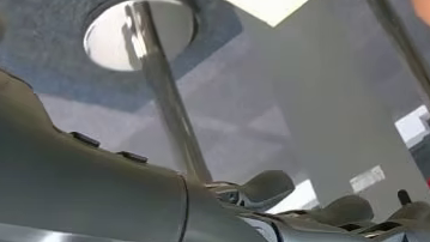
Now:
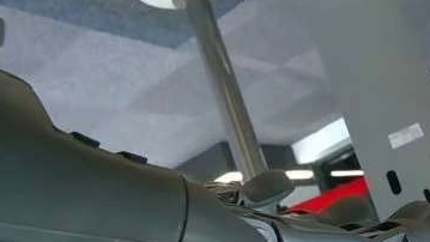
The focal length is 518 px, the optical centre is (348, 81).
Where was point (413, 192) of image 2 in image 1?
hidden
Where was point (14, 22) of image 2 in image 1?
out of view
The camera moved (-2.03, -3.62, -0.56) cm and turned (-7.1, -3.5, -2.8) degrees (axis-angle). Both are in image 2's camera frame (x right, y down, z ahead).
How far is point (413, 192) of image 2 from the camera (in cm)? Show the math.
In image 1: hidden, so can't triangulate
Depth by eye ≈ 91.0 cm
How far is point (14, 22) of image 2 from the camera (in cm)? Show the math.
In image 1: out of view, so can't triangulate
Depth by eye ≈ 152.4 cm
